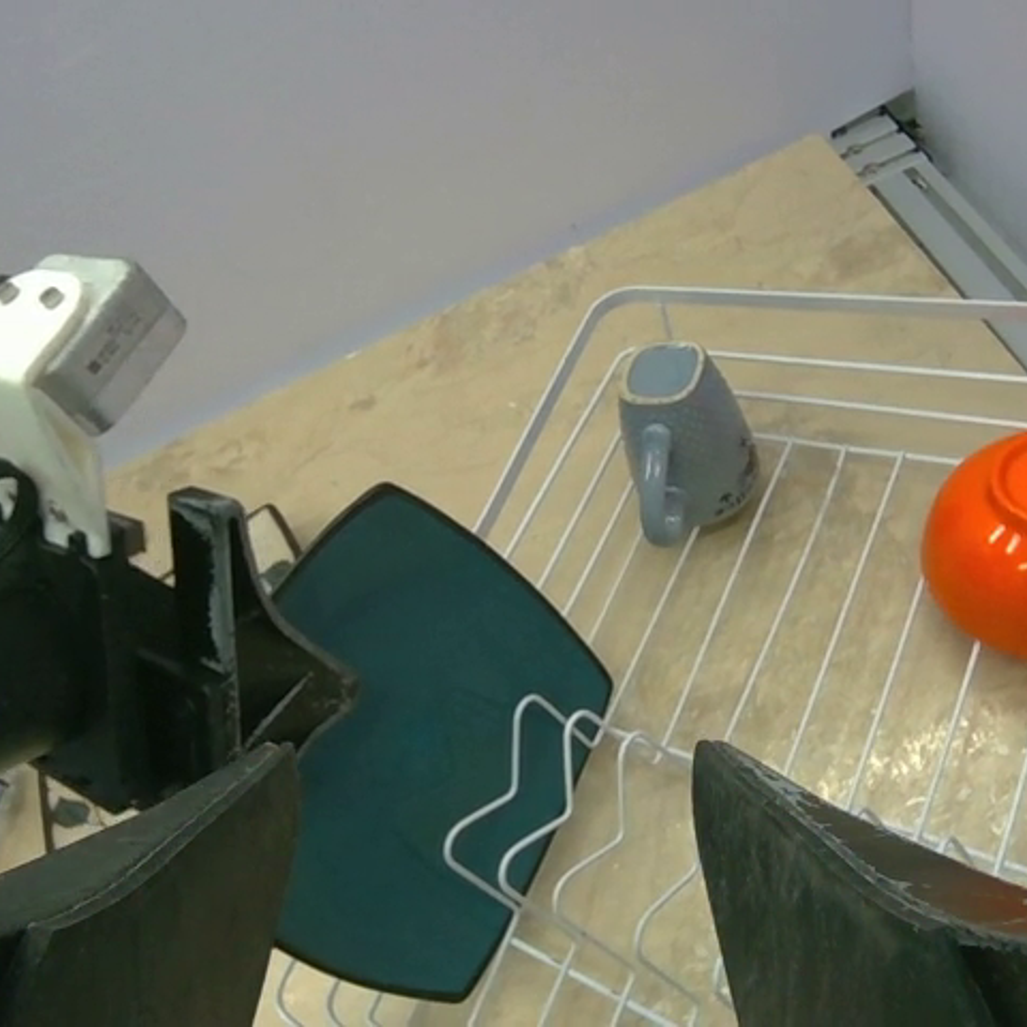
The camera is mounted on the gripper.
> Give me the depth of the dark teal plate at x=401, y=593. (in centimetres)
39.2
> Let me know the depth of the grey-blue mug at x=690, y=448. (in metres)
0.462
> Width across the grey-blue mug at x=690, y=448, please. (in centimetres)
6.3
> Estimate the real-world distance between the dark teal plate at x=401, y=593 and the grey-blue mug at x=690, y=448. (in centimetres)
16.7
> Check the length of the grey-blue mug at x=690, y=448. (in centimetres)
9.8
